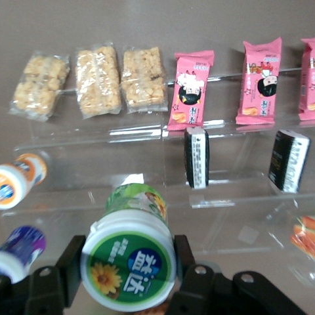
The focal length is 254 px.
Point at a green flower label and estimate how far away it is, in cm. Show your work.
Position in the image: (129, 261)
Opposite edges: (89, 274), (169, 261)
Apparent size = √((169 − 89)² + (274 − 261)²) = 81 px
Physical size ≈ 4.3 cm
Distance = focal length × physical size / apparent size = 254 × 4.3 / 81 = 13.5 cm
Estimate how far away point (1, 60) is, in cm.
44.2
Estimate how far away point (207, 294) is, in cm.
8.7
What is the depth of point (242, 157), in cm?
46.3
